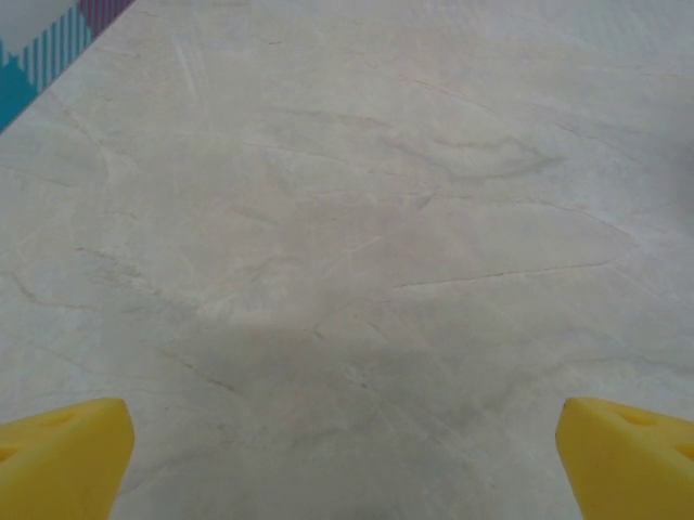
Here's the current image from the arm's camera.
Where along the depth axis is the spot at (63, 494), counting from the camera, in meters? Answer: 0.072m
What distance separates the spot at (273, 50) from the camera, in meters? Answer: 0.300m
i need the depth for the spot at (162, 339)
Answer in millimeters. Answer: 180mm
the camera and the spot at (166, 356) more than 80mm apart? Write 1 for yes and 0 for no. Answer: 1
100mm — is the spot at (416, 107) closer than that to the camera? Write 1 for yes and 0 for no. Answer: 0
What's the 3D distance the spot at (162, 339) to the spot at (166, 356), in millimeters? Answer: 9mm
